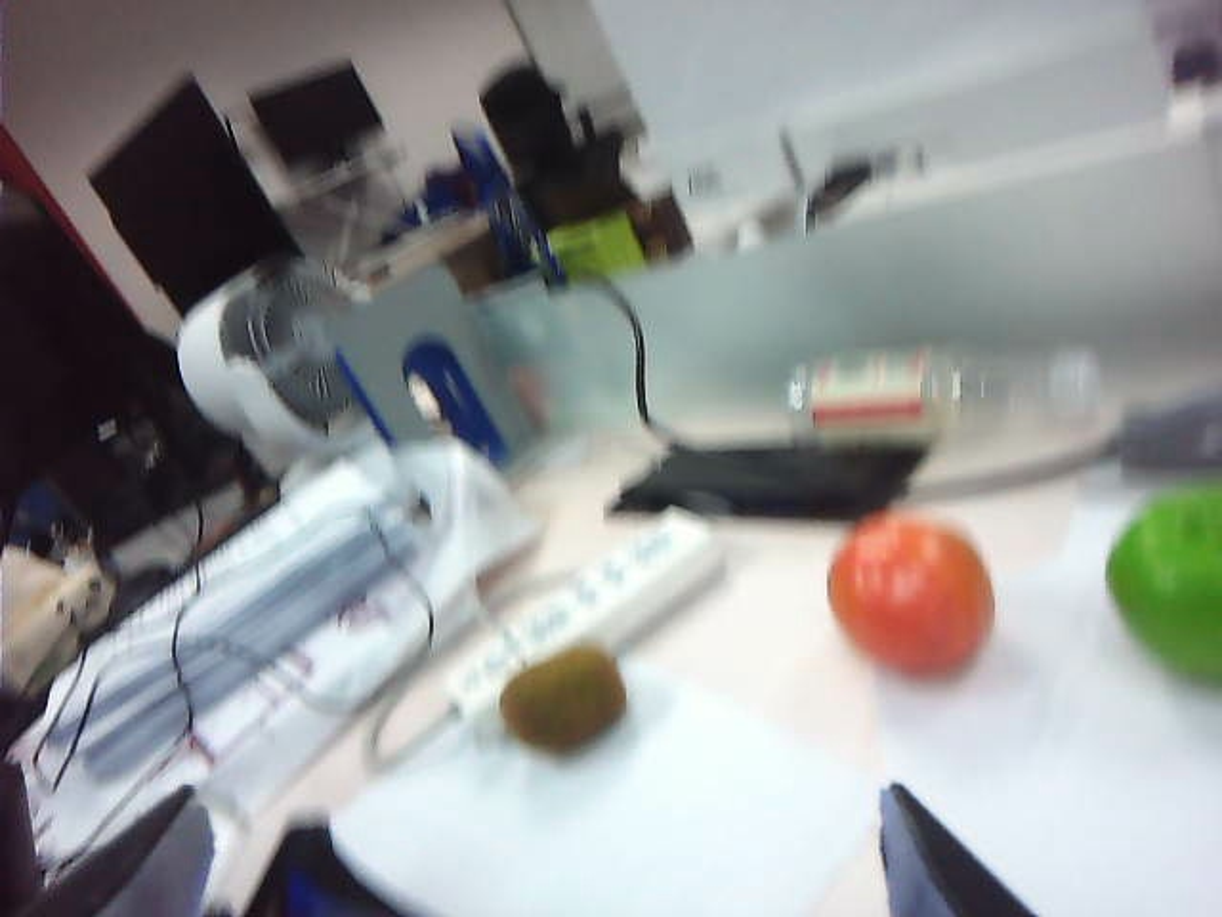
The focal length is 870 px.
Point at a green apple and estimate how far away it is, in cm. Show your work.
Position in the image: (1165, 564)
Edge pixels: (1163, 495), (1163, 660)
Span in the image = 660 - 495 = 165 px
Physical span ≈ 6.6 cm
Distance from the camera = focal length × physical span / span in the image = 870 × 6.6 / 165 = 34.8 cm
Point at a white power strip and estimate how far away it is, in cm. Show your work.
Position in the image: (673, 558)
Edge pixels: (457, 708), (709, 531)
Span in the image = √((709 - 457)² + (708 - 531)²) = 308 px
Physical span ≈ 19.3 cm
Distance from the camera = focal length × physical span / span in the image = 870 × 19.3 / 308 = 54.5 cm
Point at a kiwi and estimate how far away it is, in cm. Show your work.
Position in the image: (562, 702)
Edge pixels: (509, 729), (620, 674)
Span in the image = √((620 - 509)² + (729 - 674)²) = 124 px
Physical span ≈ 7.0 cm
Distance from the camera = focal length × physical span / span in the image = 870 × 7.0 / 124 = 49.1 cm
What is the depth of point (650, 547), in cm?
58.9
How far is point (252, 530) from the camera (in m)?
0.865
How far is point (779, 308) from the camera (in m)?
0.689
